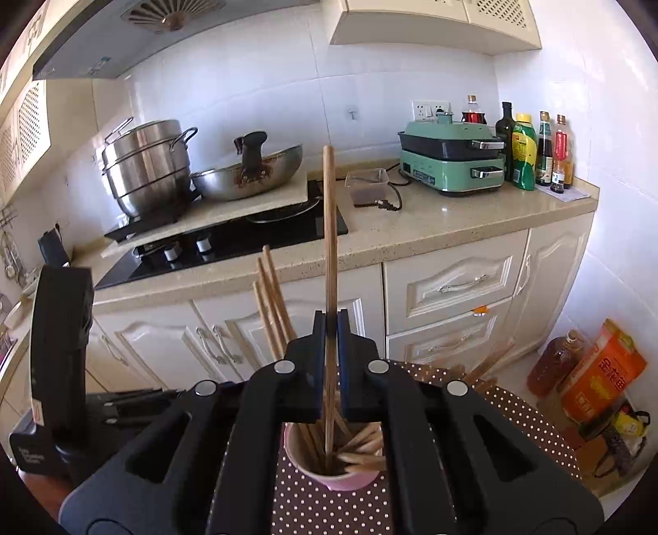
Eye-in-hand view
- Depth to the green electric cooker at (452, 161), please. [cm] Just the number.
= 55
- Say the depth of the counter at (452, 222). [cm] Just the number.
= 49
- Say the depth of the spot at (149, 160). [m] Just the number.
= 0.51
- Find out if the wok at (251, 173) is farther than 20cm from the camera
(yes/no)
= Yes.
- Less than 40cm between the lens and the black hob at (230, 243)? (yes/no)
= No.
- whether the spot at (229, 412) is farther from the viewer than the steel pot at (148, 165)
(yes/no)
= No.
